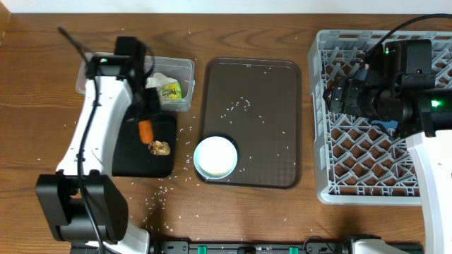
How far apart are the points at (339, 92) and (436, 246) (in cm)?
30.2
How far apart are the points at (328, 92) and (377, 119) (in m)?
0.11
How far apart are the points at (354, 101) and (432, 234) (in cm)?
26.1
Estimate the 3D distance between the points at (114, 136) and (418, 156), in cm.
44.2
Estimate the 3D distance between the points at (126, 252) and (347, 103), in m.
0.49
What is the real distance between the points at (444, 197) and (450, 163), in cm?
4.3
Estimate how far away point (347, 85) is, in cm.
59.3
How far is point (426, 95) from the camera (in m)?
0.43
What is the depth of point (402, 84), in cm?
47.5
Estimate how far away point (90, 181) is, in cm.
42.4
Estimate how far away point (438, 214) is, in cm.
40.4
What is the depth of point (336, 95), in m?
0.61
